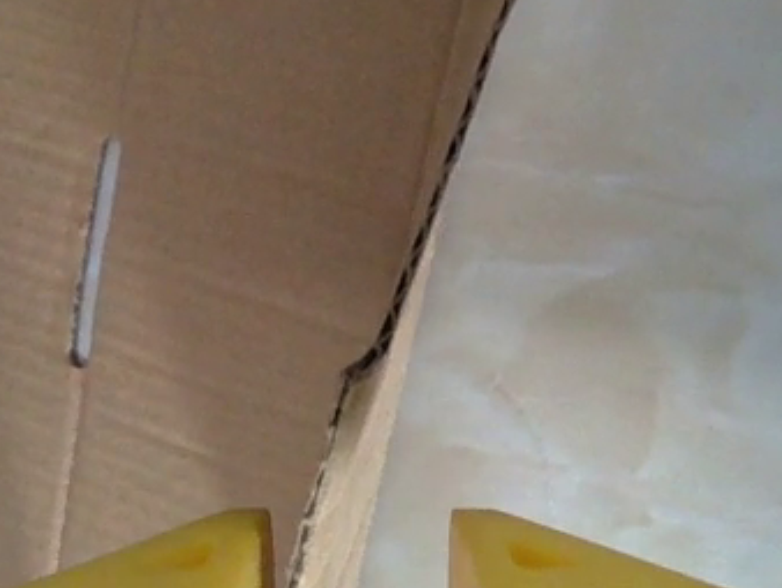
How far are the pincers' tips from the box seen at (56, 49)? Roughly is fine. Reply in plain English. Right now, the box seen at (56, 49) is 0.10 meters from the gripper tips.
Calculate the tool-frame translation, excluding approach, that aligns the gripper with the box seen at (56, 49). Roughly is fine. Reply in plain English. To line the gripper up with the box seen at (56, 49) in its own frame, it should move 0.05 meters to the left and 0.03 meters up.
